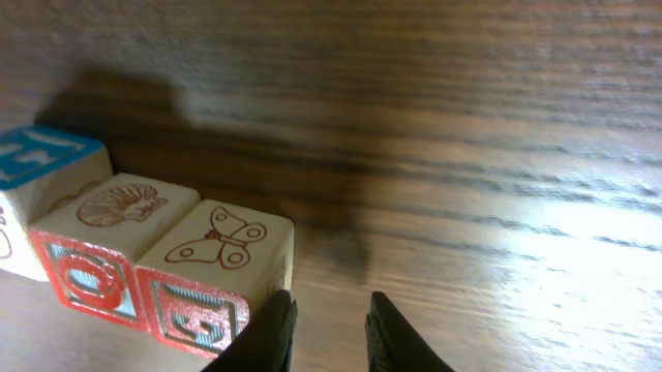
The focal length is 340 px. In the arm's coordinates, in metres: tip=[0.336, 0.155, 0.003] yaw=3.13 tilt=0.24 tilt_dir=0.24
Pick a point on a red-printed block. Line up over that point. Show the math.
Red-printed block: pixel (199, 314)
Spot straight below the gripper: (337, 275)
Gap right in the picture ≈ -0.028 m
Gap up in the picture ≈ 0.009 m, after correcting for the viewing angle (in raw pixels, the point is below the landing spot)
Picture right, in the arm's axes = (cos(yaw), sin(yaw)) = (cos(3.13), sin(3.13)) = (-1.000, 0.012)
Picture up, in the arm's axes = (-sin(yaw), cos(yaw)) = (-0.012, -1.000)
Move = gap right × picture right + gap up × picture up = -0.028 × (-1.000, 0.012) + 0.009 × (-0.012, -1.000) = (0.028, -0.009) m
Goal = tip + move = (0.336, 0.155) + (0.028, -0.009) = (0.364, 0.146) m
Length of the move = √(0.028² + (-0.009)²) = 0.029 m
Lined up before moving (within 0.02 m)? 0.029 ≥ 0.02, so no
